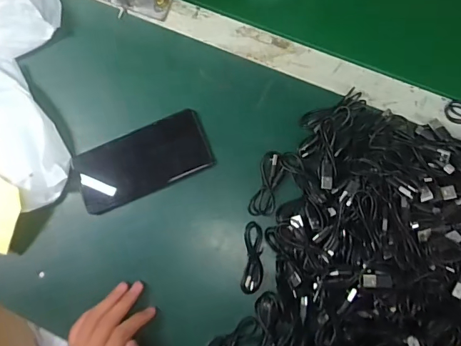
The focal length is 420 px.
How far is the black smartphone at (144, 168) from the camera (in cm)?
49.8
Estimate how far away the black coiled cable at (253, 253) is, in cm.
48.1
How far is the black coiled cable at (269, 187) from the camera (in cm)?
48.5
